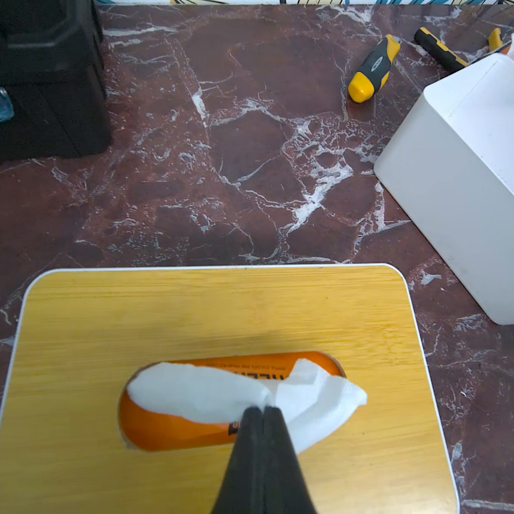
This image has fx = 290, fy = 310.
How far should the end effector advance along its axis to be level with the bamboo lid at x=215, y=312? 2.5 inches
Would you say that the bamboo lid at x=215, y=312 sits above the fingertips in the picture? Yes
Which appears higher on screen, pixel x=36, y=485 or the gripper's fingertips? The gripper's fingertips
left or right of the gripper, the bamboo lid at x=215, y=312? Left
